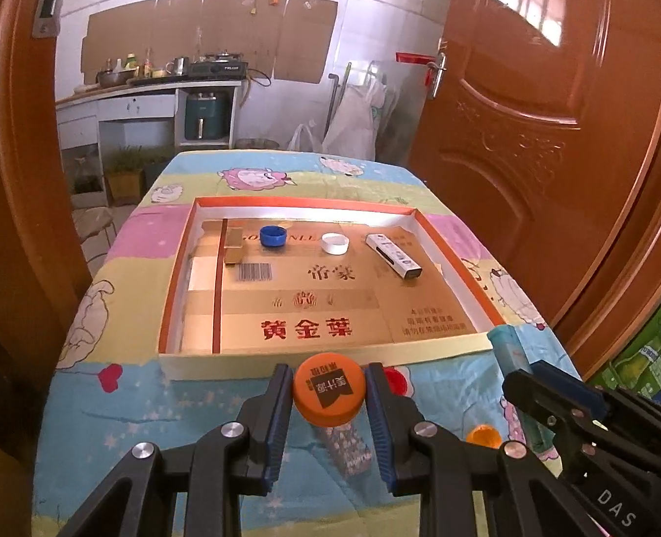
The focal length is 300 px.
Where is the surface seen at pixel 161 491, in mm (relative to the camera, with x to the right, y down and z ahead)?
(-43, 54, 51)

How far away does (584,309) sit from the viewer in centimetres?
48.6

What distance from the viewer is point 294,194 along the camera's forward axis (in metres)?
0.457

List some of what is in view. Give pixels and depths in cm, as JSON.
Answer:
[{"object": "white cap", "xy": [335, 244], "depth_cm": 33.8}, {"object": "gold block", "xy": [234, 246], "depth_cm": 28.0}, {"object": "cartoon tablecloth", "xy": [137, 431], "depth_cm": 14.6}, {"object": "shallow orange-rimmed box", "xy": [267, 299], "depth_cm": 26.4}, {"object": "orange bottle cap", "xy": [328, 396], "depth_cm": 10.5}, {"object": "blue cap", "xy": [273, 236], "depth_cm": 32.1}]

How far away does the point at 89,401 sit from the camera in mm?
148

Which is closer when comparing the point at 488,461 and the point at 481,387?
the point at 488,461

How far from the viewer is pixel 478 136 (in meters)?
0.755

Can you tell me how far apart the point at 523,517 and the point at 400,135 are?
1.755 m

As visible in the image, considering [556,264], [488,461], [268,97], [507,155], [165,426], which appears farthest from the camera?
[268,97]

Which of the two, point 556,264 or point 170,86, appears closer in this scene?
point 556,264

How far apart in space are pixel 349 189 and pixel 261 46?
1.791 m

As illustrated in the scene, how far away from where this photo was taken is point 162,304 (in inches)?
9.31

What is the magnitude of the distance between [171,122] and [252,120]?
1.802ft

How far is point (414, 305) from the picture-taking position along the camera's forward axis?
0.969ft

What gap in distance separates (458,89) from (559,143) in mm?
445

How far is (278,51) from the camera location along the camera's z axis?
1.618 meters

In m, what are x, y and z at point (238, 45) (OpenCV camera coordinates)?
(-0.603, -1.499, 1.525)

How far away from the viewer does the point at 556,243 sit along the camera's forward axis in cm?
53.1
